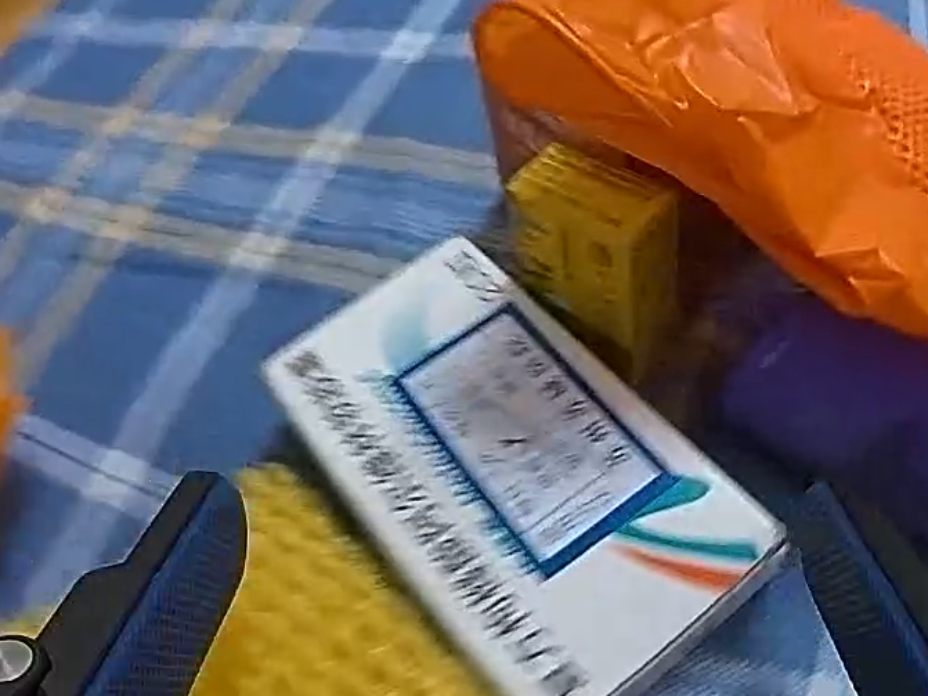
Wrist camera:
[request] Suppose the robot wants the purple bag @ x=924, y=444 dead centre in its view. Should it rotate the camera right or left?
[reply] right
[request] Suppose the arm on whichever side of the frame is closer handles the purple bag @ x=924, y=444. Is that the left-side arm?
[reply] no
